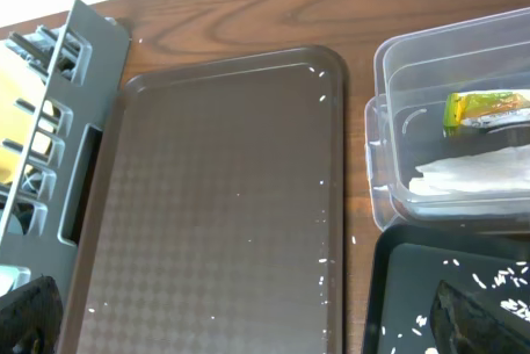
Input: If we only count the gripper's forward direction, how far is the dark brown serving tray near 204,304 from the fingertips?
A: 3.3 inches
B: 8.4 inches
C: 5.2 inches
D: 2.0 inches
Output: B
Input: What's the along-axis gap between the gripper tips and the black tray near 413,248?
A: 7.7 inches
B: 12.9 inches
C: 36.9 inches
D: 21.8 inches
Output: A
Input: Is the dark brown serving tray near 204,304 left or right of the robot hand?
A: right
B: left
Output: B
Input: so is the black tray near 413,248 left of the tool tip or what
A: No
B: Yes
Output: A
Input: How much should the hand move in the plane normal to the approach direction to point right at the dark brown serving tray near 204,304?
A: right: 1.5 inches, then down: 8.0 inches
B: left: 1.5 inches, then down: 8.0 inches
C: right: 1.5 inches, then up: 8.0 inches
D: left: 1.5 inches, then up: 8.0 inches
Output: B
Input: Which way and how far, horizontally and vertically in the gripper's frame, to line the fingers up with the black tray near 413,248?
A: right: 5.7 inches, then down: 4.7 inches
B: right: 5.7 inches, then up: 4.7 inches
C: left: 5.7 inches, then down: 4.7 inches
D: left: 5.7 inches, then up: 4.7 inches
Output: A
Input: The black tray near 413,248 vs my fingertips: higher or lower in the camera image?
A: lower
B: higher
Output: B
